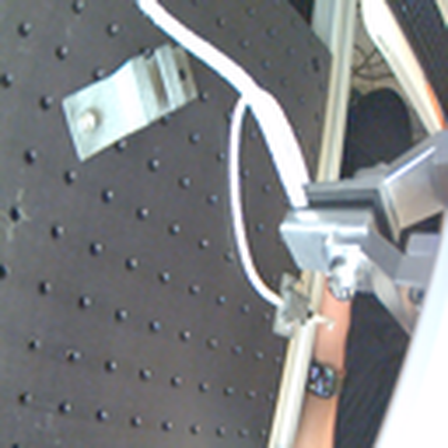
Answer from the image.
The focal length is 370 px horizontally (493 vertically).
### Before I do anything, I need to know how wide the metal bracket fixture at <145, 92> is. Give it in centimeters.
3.0 centimeters

